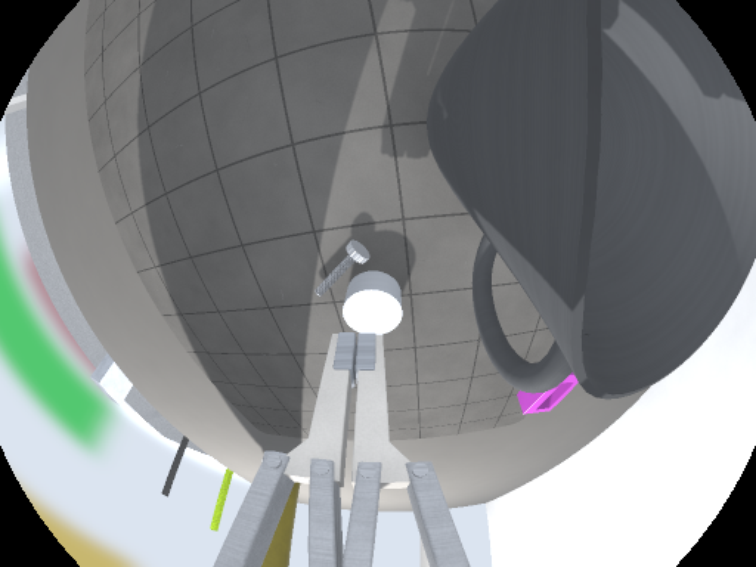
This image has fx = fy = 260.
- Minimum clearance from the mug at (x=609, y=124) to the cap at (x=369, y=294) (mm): 44
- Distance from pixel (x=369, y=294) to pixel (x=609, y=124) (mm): 159
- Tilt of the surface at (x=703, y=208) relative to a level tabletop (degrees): 90
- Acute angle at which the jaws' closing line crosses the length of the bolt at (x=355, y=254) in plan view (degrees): 47
